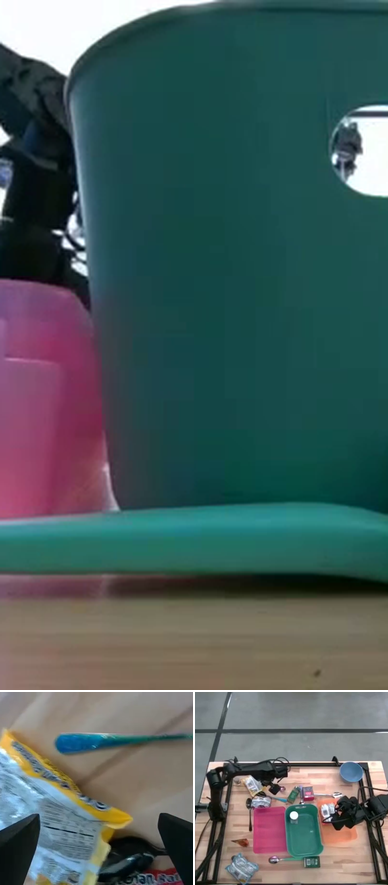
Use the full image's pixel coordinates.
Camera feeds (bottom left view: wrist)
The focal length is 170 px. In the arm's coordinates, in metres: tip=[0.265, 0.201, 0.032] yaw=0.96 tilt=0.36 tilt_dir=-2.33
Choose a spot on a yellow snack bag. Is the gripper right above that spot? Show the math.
Yellow snack bag: pixel (44, 810)
Where the gripper would land: (103, 813)
Gap right in the picture ≈ -0.042 m
Gap up in the picture ≈ 0.000 m
Picture right, in the arm's axes = (cos(yaw), sin(yaw)) = (cos(0.96), sin(0.96)) = (0.574, 0.819)
Picture up, in the arm's axes = (-sin(yaw), cos(yaw)) = (-0.819, 0.574)
Move = gap right × picture right + gap up × picture up = -0.042 × (0.574, 0.819) + 0.000 × (-0.819, 0.574) = (-0.024, -0.034) m
New position = tip + move = (0.265, 0.201) + (-0.024, -0.034) = (0.241, 0.167) m
Distance to move = √((-0.024)² + (-0.034)²) = 0.042 m
Lined up (within 0.02 m)? 0.042 ≥ 0.02, so no
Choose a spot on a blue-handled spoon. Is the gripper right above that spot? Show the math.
Blue-handled spoon: pixel (125, 740)
Where the gripper would land: (103, 813)
Gap right in the picture ≈ 0.007 m
Gap up in the picture ≈ 0.048 m
Picture right, in the arm's axes = (cos(yaw), sin(yaw)) = (cos(0.96), sin(0.96)) = (0.574, 0.819)
Picture up, in the arm's axes = (-sin(yaw), cos(yaw)) = (-0.819, 0.574)
Move = gap right × picture right + gap up × picture up = 0.007 × (0.574, 0.819) + 0.048 × (-0.819, 0.574) = (-0.035, 0.033) m
New position = tip + move = (0.265, 0.201) + (-0.035, 0.033) = (0.230, 0.234) m
Distance to move = √((-0.035)² + 0.033²) = 0.048 m
Lined up (within 0.02 m)? 0.048 ≥ 0.02, so no
